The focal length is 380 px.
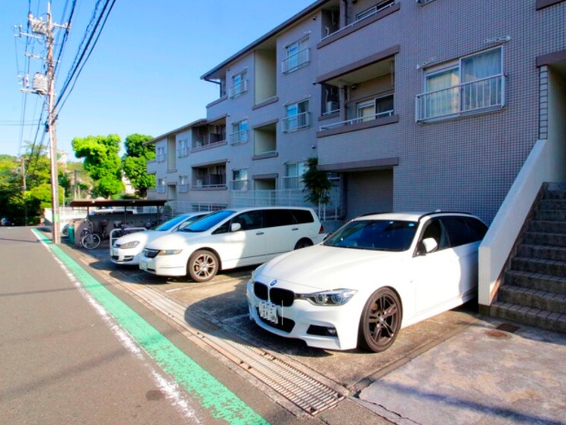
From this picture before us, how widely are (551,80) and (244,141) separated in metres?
15.6

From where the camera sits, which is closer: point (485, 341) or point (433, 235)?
point (485, 341)

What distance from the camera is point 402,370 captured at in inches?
147

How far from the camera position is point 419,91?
30.6ft

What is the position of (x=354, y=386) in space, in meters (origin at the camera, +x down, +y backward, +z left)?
(1.60, -3.51, -0.66)

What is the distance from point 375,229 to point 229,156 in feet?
58.5

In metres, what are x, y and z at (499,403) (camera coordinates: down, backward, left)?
(1.57, -3.13, -1.79)

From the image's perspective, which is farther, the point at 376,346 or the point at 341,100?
the point at 341,100

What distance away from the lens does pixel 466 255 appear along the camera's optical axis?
5.56m

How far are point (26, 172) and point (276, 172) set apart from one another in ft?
151

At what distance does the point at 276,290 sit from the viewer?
171 inches

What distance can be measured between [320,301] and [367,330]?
1.93 feet

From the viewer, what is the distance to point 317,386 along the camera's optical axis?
11.6 feet

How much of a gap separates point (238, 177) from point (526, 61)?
1630 centimetres

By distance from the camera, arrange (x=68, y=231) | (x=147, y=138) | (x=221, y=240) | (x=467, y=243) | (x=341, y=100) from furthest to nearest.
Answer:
(x=147, y=138) > (x=68, y=231) > (x=341, y=100) > (x=221, y=240) > (x=467, y=243)

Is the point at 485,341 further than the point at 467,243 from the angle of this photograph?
No

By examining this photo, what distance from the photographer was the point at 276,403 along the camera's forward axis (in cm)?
328

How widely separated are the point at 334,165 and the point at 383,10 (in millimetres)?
4487

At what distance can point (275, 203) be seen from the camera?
1693 centimetres

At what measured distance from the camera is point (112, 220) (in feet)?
55.9

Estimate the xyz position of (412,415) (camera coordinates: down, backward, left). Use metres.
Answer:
(1.61, -3.02, -1.03)

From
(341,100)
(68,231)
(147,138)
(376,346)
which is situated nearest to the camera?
(376,346)

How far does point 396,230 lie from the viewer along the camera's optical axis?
5.25 m
